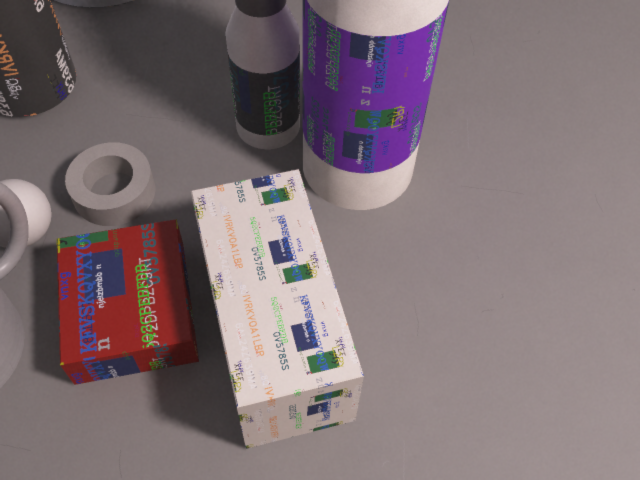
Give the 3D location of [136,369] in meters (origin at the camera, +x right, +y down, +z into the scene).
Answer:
(-0.104, 0.073, 0.416)

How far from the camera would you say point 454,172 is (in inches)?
19.79

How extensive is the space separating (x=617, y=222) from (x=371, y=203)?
0.163m

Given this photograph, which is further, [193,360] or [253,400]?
[193,360]

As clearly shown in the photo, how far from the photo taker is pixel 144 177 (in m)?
0.472

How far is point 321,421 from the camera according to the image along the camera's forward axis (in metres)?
0.393

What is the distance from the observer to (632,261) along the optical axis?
46.8cm

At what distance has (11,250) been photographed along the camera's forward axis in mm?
423

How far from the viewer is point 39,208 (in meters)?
0.443

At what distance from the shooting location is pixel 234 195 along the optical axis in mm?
406

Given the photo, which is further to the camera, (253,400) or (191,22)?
(191,22)

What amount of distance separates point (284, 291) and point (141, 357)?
0.094m

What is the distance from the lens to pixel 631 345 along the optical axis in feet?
1.433

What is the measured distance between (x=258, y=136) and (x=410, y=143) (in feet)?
0.366

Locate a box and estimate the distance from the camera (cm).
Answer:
[124, 302], 41.1 cm

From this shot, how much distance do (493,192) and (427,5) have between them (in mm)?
177

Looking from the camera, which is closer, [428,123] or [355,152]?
[355,152]

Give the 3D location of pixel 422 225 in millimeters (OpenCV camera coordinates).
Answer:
(67, -9, 479)
